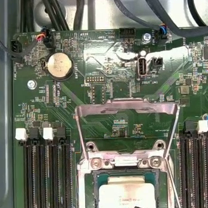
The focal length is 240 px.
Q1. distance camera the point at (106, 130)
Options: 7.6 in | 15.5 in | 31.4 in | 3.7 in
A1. 7.6 in

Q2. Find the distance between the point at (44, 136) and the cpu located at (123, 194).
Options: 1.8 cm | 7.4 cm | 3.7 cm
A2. 7.4 cm

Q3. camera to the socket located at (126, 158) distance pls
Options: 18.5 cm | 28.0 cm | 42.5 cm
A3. 18.5 cm

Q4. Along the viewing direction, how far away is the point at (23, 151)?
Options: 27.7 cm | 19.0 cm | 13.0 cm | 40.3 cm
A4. 19.0 cm

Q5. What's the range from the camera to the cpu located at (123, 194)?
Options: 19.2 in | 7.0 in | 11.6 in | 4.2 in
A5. 7.0 in

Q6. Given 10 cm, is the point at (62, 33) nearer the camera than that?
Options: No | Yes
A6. No

